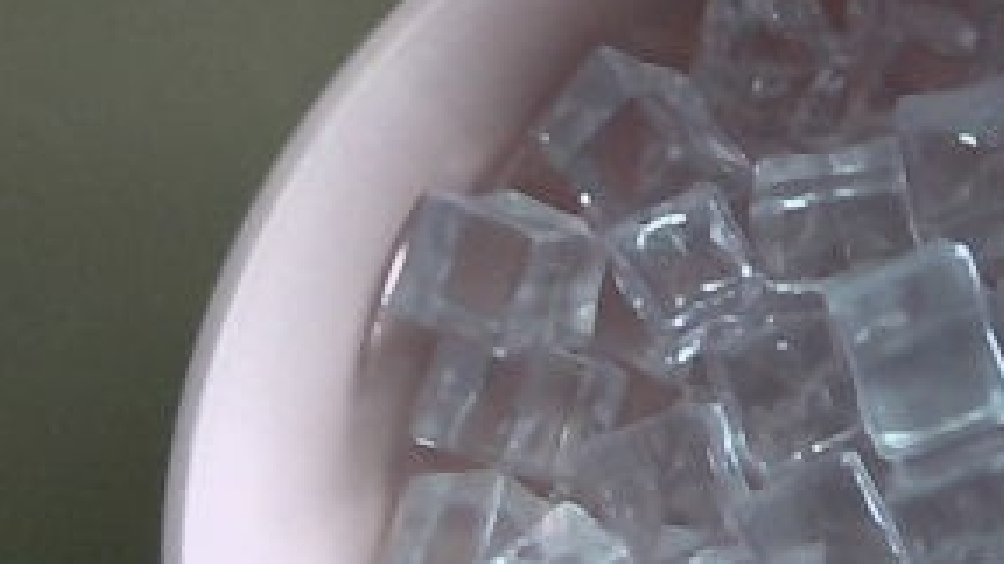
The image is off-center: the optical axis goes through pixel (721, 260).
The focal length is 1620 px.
Q: pos of the ice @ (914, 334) relative to cam, x right, y down, z forward, in millimeters
A: (26, 10, 219)
